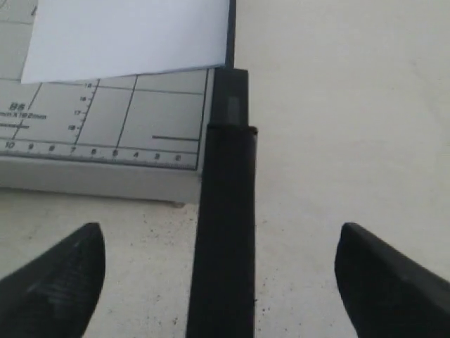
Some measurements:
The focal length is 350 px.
Suppose the image is cut in two down the middle and only the right piece is saved. Is the part of the white paper seen at 85,39 in the saved piece? Answer: no
If we cropped this photo down to only its left half, would the part of the grey gridded trimmer board seen at 119,136 still be in it? Answer: yes
Which side of the frame, right or left, holds the grey gridded trimmer board seen at 119,136? Answer: left
